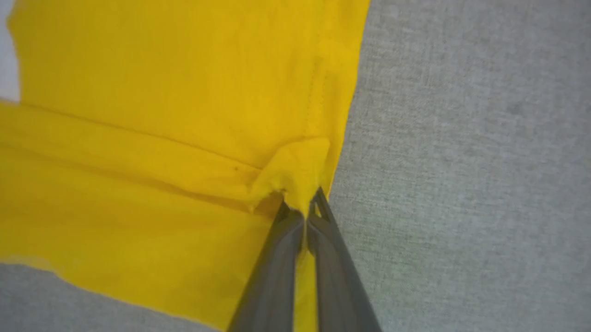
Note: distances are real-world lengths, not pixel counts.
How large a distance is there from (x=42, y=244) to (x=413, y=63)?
0.596ft

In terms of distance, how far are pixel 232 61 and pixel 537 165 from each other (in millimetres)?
137

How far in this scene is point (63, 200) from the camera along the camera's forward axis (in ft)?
0.313

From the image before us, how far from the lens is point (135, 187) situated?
0.094 meters

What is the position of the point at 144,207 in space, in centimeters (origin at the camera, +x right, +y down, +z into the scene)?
(-6.4, 1.8, 9.5)

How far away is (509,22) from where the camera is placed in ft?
0.294

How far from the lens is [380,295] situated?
0.335 ft

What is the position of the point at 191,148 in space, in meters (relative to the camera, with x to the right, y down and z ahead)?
(-0.042, -0.007, 0.093)

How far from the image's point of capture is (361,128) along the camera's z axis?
0.092m

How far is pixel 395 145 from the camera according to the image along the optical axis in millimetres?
93

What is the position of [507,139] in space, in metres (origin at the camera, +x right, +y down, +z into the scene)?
(0.090, -0.011, 0.093)

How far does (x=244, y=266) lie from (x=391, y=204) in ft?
0.226

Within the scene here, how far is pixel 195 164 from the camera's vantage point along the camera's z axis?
0.093 meters

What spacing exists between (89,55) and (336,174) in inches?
4.45

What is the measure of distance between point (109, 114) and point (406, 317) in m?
0.159

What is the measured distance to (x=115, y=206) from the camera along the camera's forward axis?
0.313 feet

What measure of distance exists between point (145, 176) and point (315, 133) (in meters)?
0.073

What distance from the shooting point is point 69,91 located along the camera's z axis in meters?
0.091
